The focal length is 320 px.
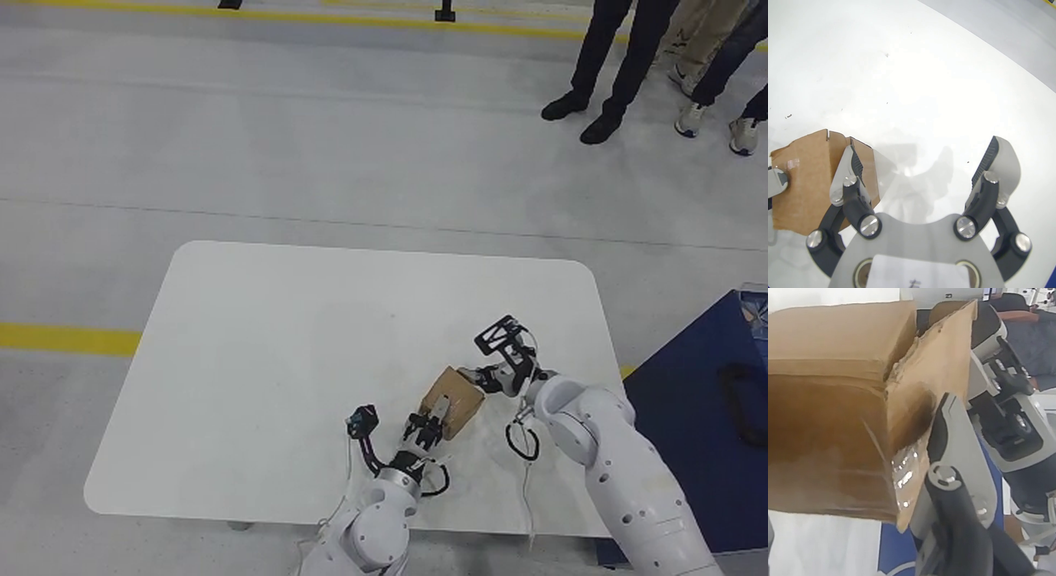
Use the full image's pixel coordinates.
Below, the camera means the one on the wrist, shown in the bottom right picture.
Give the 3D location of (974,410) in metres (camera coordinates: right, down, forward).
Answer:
(0.036, -0.013, 0.197)

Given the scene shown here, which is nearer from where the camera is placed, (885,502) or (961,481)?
(961,481)

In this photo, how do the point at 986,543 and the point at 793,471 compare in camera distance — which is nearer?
the point at 986,543

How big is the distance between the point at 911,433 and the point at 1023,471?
13.3cm

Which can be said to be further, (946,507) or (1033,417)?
(1033,417)

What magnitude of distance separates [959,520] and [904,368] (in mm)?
49

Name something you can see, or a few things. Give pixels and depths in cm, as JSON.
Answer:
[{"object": "carton", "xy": [824, 420], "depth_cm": 10.6}]

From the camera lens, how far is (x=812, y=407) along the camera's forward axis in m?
0.104

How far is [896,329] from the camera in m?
0.120

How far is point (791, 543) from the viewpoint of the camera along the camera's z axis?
0.211 metres

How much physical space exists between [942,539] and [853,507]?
51 millimetres

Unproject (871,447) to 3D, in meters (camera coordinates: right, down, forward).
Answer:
(-0.014, 0.005, 0.110)

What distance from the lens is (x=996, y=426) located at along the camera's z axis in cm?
20.4

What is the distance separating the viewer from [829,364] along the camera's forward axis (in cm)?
9.9

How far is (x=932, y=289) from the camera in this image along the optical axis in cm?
423.9

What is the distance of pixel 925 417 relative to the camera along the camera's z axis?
13.1cm

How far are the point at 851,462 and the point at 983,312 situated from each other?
20.6 cm

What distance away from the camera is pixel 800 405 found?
104 millimetres
